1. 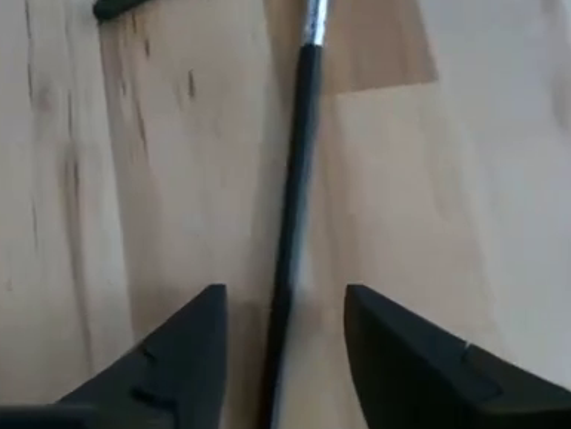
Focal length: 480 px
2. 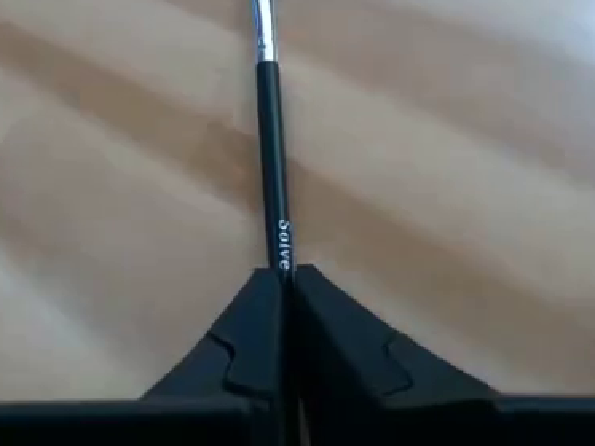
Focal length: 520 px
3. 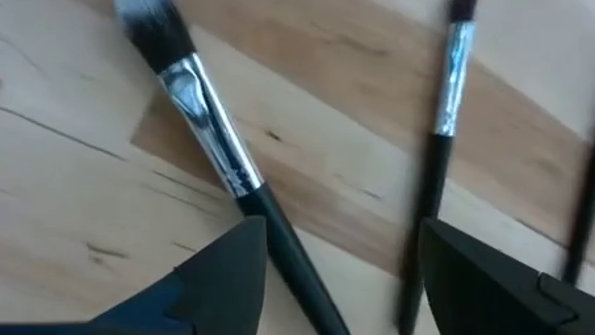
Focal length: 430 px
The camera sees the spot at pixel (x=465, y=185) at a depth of 167 millimeters.
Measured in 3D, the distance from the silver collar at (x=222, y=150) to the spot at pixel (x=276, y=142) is 19 millimeters.
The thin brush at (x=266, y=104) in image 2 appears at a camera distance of 94 millimeters.
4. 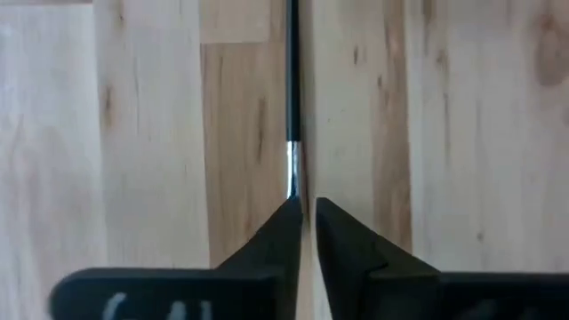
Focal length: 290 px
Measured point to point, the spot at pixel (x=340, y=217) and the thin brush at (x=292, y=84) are 62 millimeters apart.
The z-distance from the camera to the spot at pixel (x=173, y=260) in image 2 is 87 millimeters.
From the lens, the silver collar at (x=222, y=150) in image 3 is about 141 millimeters away.
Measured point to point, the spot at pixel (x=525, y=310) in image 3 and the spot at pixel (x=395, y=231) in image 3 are 104 millimeters apart.
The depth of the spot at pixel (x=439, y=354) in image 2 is 82 millimeters.
